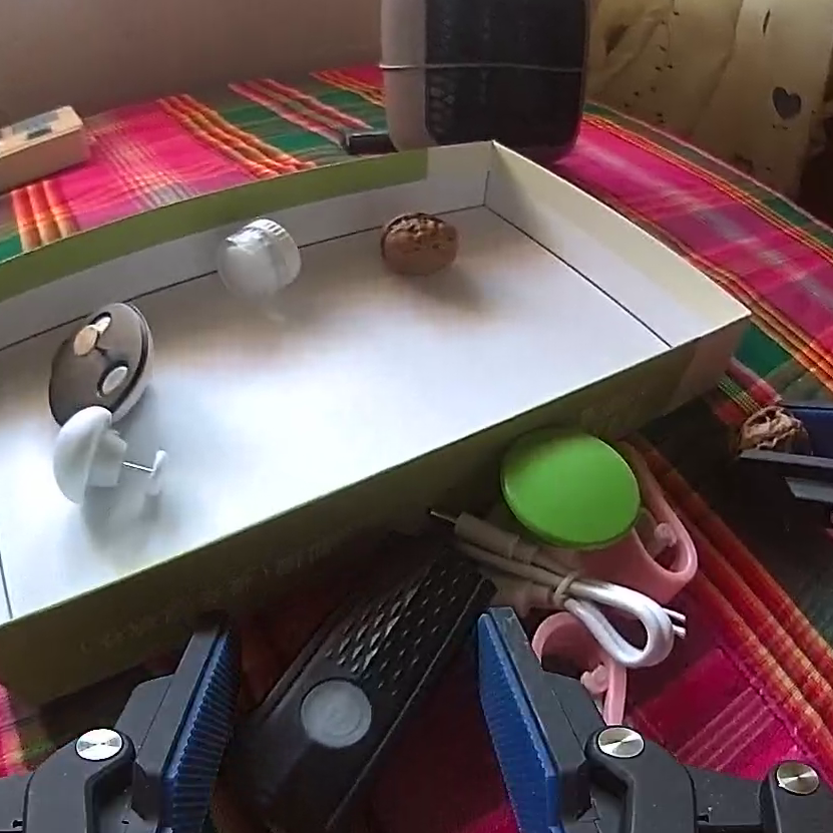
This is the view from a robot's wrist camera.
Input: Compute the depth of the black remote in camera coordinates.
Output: 0.108 m.
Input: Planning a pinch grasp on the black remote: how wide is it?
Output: 0.023 m.
